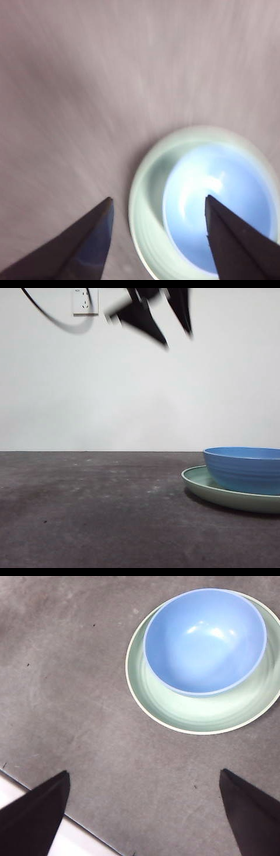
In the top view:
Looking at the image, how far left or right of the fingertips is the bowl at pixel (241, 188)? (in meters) right by 0.109 meters
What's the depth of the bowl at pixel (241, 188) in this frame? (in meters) 0.358 meters
